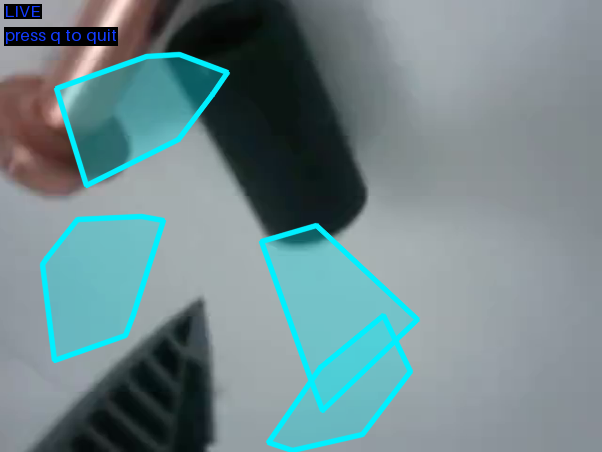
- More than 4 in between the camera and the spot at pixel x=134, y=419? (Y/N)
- N
